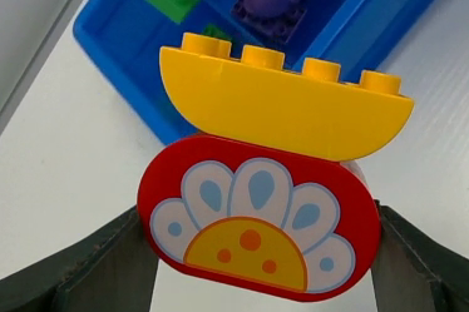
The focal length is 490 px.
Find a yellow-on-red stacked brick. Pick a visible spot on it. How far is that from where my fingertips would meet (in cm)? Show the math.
Where the fingertips would meet: pixel (263, 214), depth ≈ 14.9 cm
Yellow-on-red stacked brick: pixel (281, 103), depth ≈ 11.6 cm
Forward = object depth − fingertip depth = 11.6 − 14.9 = -3.3 cm
Right of the fingertips ≈ 0.6 cm
Down from the fingertips ≈ -3.0 cm
Distance = √(forward² + right² + down²) = √((-3.3)² + 0.6² + (-3.0)²) = 4.5 cm
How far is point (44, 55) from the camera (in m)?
0.561
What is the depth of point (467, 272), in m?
0.091
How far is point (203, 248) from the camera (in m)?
0.127
